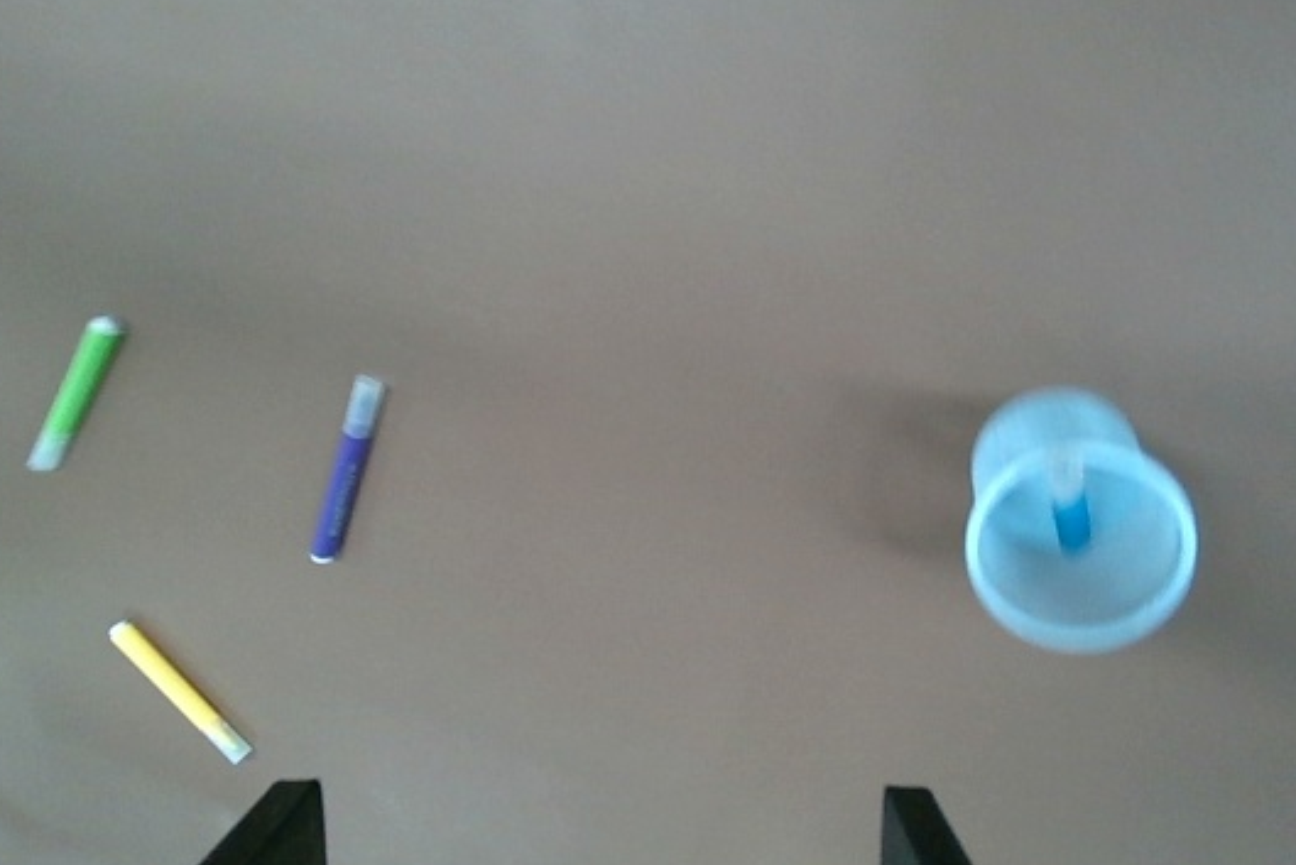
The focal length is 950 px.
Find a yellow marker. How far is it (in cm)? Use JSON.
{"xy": [126, 638], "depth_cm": 67.7}
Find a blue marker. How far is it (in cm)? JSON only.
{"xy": [366, 398], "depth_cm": 56.1}
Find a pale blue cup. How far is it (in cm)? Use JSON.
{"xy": [1079, 547], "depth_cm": 47.4}
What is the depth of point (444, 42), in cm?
48.6
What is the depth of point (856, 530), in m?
0.517
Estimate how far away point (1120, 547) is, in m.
0.453
